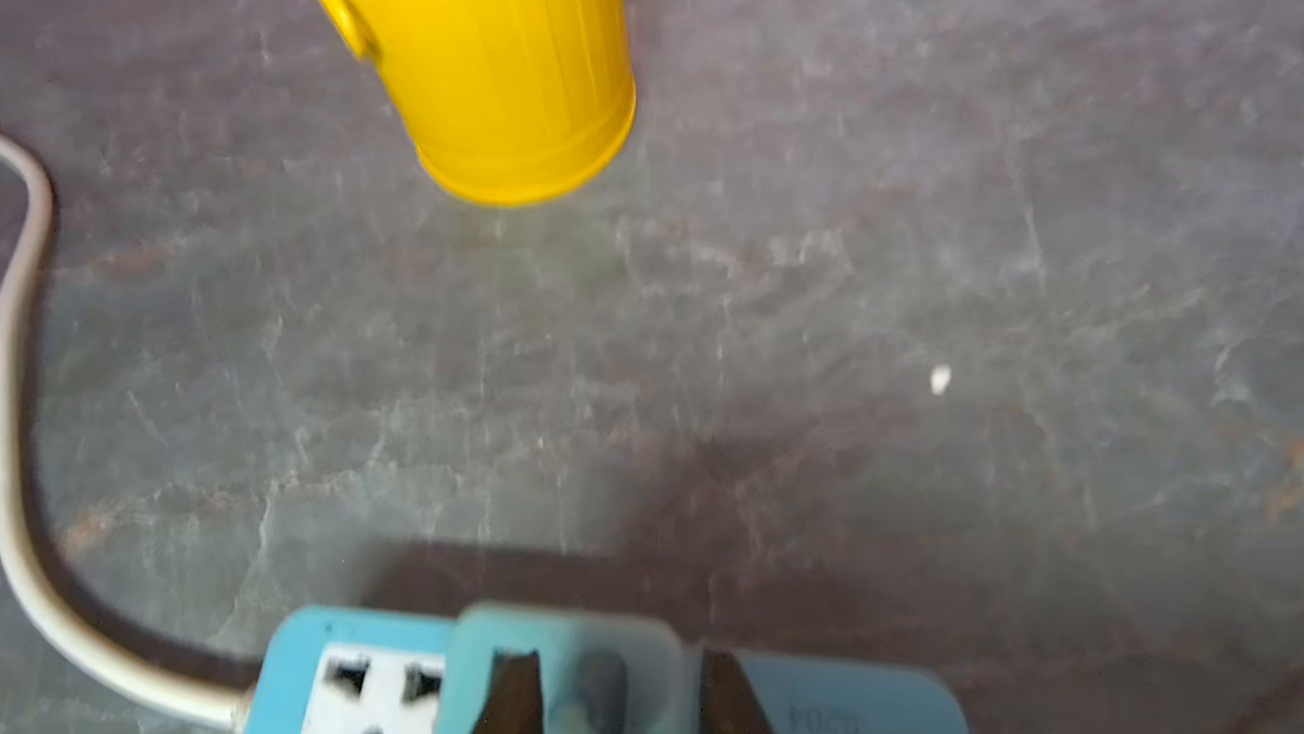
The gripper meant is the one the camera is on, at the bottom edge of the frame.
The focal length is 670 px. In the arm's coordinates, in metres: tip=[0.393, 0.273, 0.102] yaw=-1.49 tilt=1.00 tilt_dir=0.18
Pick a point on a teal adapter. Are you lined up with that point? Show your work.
Teal adapter: at (568, 642)
Going straight down, the gripper lands at: (681, 717)
Error right in the picture: about -0.011 m
Error up in the picture: about 0.008 m
Picture right, in the arm's axes = (cos(yaw), sin(yaw)) = (cos(-1.49), sin(-1.49)) = (0.081, -0.997)
Picture up, in the arm's axes = (-sin(yaw), cos(yaw)) = (0.997, 0.081)
Move = error right * picture right + error up * picture up = -0.011 * (0.081, -0.997) + 0.008 * (0.997, 0.081) = (0.007, 0.012) m
New position = tip + move = (0.393, 0.273) + (0.007, 0.012) = (0.400, 0.285) m
Distance to move = sqrt(0.007^2 + 0.012^2) = 0.014 m
Lined up (within 0.02 m)? 0.014 < 0.02, so yes
